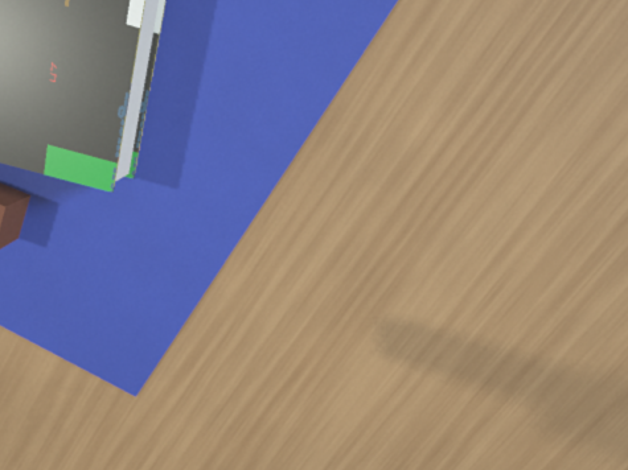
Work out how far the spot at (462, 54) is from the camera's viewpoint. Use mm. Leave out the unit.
190
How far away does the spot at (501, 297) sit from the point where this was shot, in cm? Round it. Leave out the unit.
22
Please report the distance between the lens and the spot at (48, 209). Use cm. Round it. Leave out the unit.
20
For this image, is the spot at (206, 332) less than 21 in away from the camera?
Yep
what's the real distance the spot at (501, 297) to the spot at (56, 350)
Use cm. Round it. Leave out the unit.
18
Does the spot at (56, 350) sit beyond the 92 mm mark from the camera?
Yep
